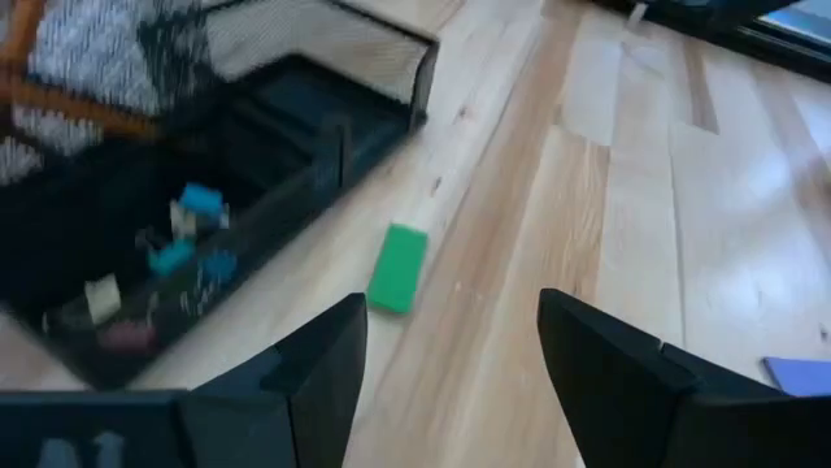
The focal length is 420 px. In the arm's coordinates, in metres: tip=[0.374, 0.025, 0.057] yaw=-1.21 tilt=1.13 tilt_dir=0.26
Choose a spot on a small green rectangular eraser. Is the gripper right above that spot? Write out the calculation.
Small green rectangular eraser: pixel (395, 268)
Going straight down, the gripper lands at: (411, 406)
Error right in the picture ≈ -0.009 m
Error up in the picture ≈ 0.058 m
Picture right, in the arm's axes = (cos(yaw), sin(yaw)) = (cos(-1.21), sin(-1.21)) = (0.353, -0.936)
Picture up, in the arm's axes = (-sin(yaw), cos(yaw)) = (0.936, 0.353)
Move = error right * picture right + error up * picture up = -0.009 * (0.353, -0.936) + 0.058 * (0.936, 0.353) = (0.051, 0.029) m
Goal = tip + move = (0.374, 0.025) + (0.051, 0.029) = (0.425, 0.054) m
Length of the move = sqrt(0.051^2 + 0.029^2) = 0.059 m
Lined up (within 0.02 m)? 0.059 >= 0.02, so no
